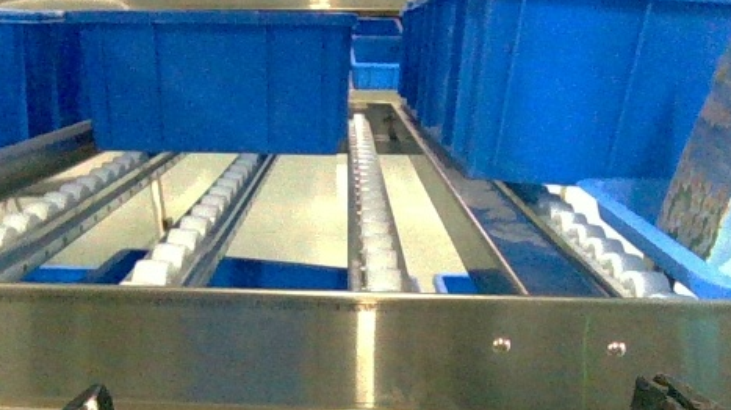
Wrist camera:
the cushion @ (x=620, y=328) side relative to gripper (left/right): not in the image
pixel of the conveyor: (x=279, y=357)
